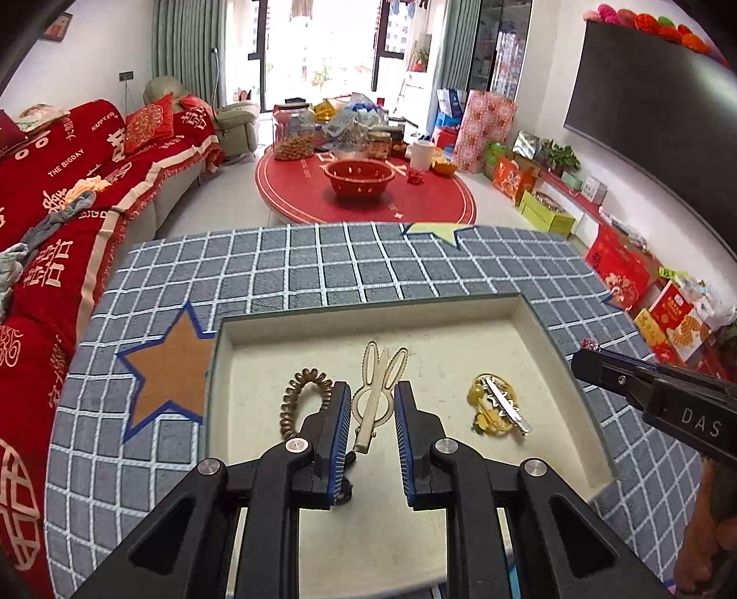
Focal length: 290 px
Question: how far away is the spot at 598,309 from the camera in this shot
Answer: approximately 32.2 centimeters

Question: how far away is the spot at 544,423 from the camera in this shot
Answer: approximately 20.4 centimeters

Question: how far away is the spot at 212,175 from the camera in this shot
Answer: approximately 192.8 centimeters

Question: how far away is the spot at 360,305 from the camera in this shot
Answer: approximately 24.3 centimeters

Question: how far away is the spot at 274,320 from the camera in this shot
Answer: approximately 23.2 centimeters

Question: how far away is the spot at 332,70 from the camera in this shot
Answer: approximately 331.7 centimeters

